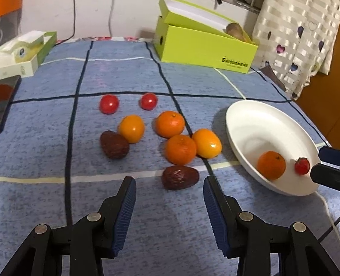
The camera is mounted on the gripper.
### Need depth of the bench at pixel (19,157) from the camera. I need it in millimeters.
169 millimeters, roughly.

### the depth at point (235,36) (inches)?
16.9 inches.

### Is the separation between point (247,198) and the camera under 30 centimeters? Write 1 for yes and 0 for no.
1

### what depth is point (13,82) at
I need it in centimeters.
It's about 24.8 centimeters away.

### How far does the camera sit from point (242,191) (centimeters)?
20.5 centimeters, roughly.

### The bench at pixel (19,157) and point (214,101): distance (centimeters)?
Just about 32.5 centimeters.

